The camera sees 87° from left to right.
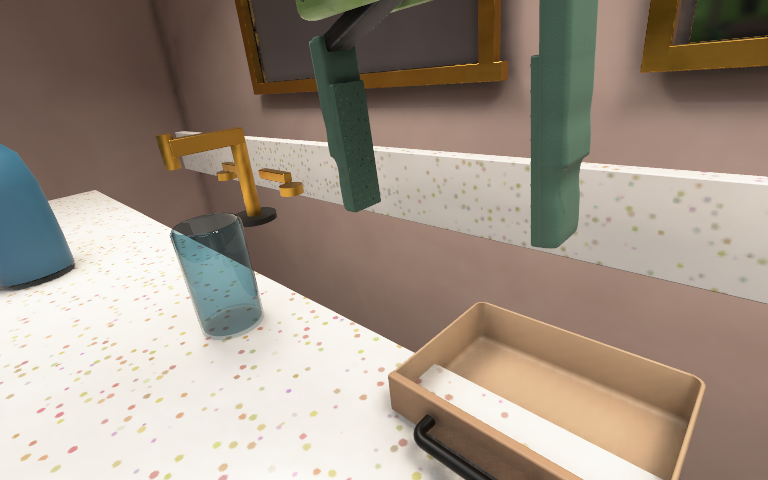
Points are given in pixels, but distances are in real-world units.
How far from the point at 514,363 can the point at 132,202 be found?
6.518 ft

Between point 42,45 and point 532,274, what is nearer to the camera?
point 532,274

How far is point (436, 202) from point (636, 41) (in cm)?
40.4

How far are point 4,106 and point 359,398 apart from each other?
1.916 meters

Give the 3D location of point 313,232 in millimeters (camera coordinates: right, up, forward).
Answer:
(-265, 28, 1513)

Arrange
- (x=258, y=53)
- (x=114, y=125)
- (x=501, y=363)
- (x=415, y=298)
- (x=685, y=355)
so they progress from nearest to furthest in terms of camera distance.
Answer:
(x=501, y=363)
(x=685, y=355)
(x=415, y=298)
(x=258, y=53)
(x=114, y=125)

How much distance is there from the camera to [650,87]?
0.651 m

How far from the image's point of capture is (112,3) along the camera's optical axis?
5.490ft

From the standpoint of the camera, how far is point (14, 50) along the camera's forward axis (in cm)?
149.5

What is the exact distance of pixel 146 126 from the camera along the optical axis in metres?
1.855

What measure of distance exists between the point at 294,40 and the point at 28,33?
113.9 centimetres

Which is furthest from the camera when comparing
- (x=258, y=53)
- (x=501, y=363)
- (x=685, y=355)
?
(x=258, y=53)

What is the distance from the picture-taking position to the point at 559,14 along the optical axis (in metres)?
0.123

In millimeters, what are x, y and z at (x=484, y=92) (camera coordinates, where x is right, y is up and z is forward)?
(212, 311, 850)

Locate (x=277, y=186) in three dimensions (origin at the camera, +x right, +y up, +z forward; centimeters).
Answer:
(-27.8, 14.0, 105.4)

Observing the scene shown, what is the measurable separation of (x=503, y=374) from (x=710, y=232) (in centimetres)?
28.2

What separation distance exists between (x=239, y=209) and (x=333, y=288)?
0.679m

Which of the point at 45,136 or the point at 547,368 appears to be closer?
the point at 547,368

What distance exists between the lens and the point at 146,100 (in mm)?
1834

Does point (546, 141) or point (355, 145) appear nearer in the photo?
point (546, 141)

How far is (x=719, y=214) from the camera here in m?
0.432

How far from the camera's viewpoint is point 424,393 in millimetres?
306

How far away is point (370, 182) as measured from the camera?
23.7 cm
